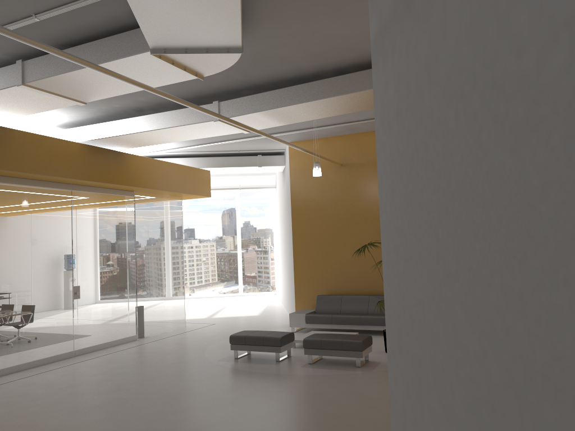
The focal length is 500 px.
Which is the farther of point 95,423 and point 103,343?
point 103,343

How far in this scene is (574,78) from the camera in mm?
1712

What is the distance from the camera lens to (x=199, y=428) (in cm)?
534

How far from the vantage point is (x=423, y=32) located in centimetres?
310

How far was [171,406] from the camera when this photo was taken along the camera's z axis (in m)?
6.16

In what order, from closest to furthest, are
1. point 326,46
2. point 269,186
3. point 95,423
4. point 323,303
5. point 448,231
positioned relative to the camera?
point 448,231, point 95,423, point 326,46, point 323,303, point 269,186

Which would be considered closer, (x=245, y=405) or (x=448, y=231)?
(x=448, y=231)

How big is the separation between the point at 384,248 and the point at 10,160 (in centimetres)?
655

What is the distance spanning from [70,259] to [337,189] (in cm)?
598

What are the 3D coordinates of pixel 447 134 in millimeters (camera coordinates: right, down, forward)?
(895, -453, 2781)

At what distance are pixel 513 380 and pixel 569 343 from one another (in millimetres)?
473

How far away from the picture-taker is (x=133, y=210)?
11097mm

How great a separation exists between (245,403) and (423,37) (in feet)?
15.6

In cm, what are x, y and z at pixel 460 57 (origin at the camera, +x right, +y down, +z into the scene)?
(90, -82, 258)

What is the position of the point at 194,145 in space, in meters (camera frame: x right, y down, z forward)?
(-2.31, -1.73, 12.31)

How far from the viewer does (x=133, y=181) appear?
34.3ft

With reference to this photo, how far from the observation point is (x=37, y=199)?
8912mm

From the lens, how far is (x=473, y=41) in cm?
244

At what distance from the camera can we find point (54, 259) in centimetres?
915

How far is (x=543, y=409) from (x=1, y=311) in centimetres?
846

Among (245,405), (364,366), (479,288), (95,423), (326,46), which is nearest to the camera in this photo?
(479,288)

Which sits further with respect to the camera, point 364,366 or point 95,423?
point 364,366

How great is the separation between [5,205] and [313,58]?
566 cm
